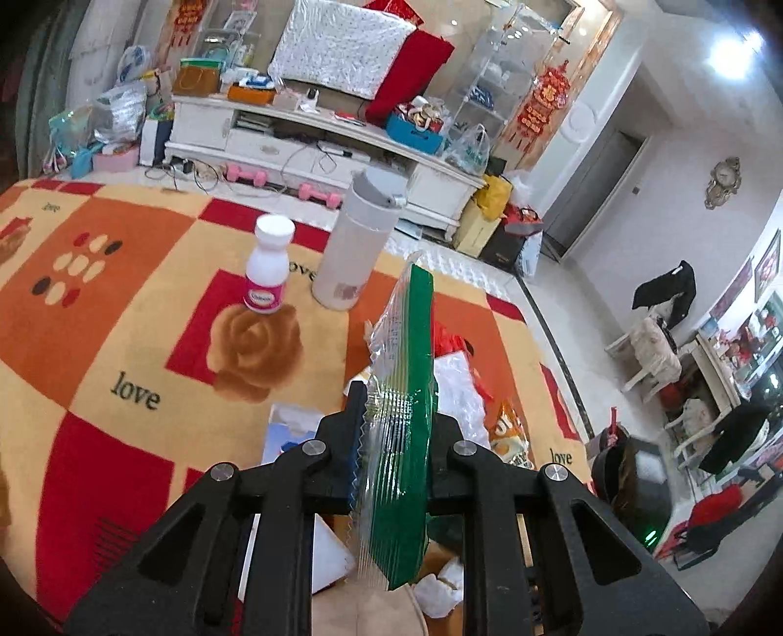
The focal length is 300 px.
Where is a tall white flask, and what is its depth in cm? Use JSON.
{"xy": [373, 204], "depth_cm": 28.7}
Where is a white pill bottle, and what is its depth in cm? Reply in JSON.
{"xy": [264, 274], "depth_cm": 29.7}
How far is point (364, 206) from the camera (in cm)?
28.8
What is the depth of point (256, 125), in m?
1.336
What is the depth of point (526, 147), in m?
1.737
